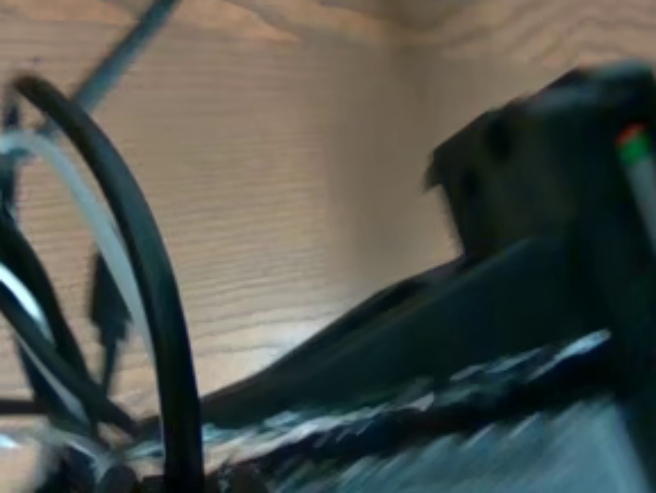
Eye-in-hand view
Query: From the camera's point of view, is the spot at pixel x=452, y=473 or the spot at pixel x=23, y=10 farther away?
Result: The spot at pixel x=23, y=10
Query: How far does the camera sit from the spot at pixel x=518, y=248?
Result: About 0.129 meters
Query: Taking depth into account, what's the distance between the spot at pixel x=244, y=319 and the spot at pixel x=645, y=157?
Result: About 0.308 meters
Query: Which of the spot at pixel x=575, y=3 and the spot at pixel x=598, y=85 is at the front, depth-wise?
Result: The spot at pixel x=598, y=85
